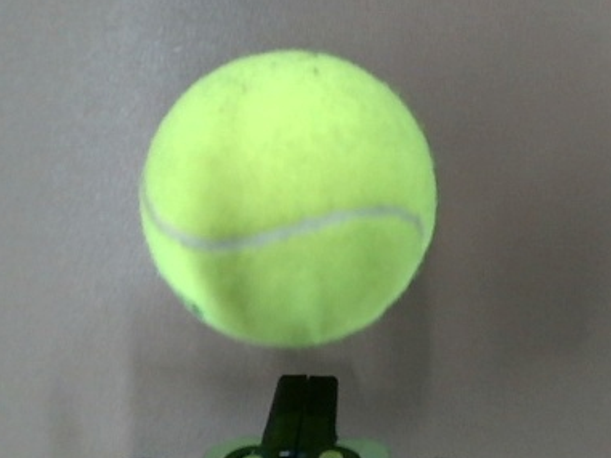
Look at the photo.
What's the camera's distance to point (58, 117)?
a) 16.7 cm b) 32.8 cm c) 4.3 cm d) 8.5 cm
a
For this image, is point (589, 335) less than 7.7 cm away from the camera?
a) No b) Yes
a
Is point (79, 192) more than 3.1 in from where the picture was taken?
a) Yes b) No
a
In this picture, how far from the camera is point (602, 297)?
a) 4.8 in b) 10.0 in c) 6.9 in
c
